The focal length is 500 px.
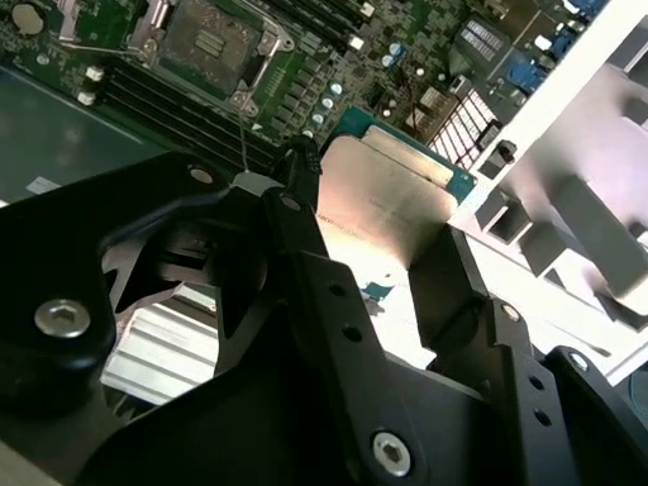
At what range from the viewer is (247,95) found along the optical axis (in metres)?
0.37

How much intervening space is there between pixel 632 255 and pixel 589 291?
0.17 metres

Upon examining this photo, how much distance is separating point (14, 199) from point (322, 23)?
0.22 metres

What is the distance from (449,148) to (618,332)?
336 mm

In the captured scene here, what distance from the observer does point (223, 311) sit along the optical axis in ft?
0.36

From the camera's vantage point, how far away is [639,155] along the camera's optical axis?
1.304ft

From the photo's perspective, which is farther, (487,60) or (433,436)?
(487,60)

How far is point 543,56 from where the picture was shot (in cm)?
24.0

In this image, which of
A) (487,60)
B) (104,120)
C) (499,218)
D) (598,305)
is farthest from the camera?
(598,305)

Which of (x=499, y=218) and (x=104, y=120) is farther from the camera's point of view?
(x=499, y=218)

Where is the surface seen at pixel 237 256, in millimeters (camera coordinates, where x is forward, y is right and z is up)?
(109, -19, -3)

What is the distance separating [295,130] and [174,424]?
338 millimetres

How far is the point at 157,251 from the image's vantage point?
103 mm

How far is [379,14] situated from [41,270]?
319 millimetres

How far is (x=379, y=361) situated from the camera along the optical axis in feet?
0.26

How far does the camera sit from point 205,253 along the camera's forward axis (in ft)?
0.35

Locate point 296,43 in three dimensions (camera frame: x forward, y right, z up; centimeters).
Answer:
(35.0, -1.9, 14.0)

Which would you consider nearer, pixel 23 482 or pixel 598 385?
pixel 23 482

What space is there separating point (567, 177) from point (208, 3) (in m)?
0.31

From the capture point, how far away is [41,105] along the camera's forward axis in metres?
0.35

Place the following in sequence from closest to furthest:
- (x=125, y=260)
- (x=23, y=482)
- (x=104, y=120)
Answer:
1. (x=23, y=482)
2. (x=125, y=260)
3. (x=104, y=120)

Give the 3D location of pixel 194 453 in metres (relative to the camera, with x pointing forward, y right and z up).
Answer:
(0.062, -0.016, -0.026)

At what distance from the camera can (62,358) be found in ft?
0.21
